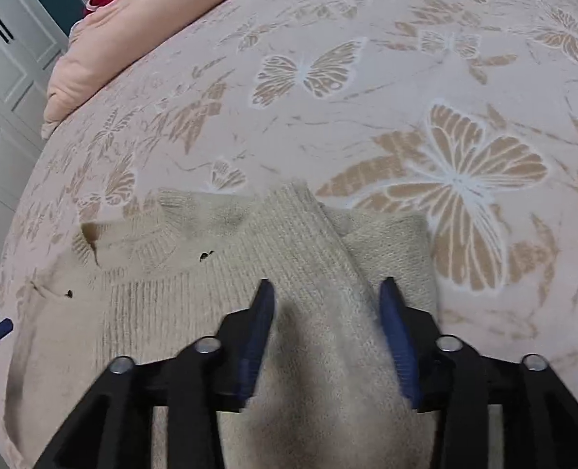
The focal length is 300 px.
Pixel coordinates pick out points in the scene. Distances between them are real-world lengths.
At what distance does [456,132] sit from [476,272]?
10.2 cm

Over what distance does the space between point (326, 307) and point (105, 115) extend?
2.077 ft

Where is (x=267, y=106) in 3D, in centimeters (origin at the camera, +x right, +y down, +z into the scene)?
(-2.3, -12.1, 27.0)

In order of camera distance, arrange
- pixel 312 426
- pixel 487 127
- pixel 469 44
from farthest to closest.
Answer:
pixel 469 44, pixel 487 127, pixel 312 426

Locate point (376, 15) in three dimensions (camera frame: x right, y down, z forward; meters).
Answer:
(0.100, -0.268, 0.286)

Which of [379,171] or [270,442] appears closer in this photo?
[270,442]

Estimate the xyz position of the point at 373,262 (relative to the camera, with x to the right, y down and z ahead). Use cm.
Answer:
(4.0, 1.4, 13.8)

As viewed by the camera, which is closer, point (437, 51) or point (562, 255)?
point (562, 255)

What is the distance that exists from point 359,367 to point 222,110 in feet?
0.94

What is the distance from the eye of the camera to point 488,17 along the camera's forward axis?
21.7 cm

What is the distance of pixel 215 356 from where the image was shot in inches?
3.00

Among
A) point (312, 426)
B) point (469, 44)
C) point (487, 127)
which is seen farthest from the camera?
point (469, 44)

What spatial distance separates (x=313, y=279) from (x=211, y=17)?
2.285ft

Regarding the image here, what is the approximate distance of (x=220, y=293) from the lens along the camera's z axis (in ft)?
0.52

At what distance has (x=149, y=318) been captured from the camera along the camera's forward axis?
6.88 inches

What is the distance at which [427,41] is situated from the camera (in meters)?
0.23

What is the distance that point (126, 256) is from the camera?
0.808ft

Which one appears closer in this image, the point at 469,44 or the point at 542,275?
the point at 542,275

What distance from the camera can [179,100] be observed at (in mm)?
365

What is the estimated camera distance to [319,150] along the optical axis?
21.7 centimetres

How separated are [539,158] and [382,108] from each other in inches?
4.91

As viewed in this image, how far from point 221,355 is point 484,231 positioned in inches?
5.74

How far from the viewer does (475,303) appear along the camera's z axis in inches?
5.06
